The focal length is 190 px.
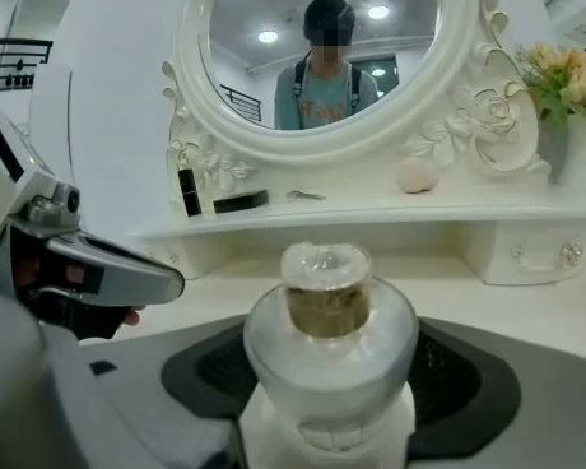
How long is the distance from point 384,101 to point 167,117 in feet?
1.388

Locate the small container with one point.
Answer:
[330, 329]

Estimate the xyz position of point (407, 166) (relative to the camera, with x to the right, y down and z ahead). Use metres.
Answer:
(0.129, -0.078, 0.187)

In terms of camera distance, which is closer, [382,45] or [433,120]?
[433,120]

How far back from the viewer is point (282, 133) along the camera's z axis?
0.259 metres

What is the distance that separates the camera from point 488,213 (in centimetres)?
10.4

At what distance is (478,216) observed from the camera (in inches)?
4.27

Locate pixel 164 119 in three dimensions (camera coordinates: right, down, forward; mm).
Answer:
(-287, -238, 352)

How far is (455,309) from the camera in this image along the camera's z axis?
131 millimetres

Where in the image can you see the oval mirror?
(321,19)

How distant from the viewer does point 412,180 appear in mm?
185

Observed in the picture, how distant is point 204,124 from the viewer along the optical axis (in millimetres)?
298

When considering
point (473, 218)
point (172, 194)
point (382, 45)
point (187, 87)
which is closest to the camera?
point (473, 218)

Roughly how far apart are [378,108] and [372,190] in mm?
109

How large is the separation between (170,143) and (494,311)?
560 mm

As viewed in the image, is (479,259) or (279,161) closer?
(479,259)

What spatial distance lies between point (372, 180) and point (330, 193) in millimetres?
62

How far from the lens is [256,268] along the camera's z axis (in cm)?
29.7

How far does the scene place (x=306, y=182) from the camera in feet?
0.916
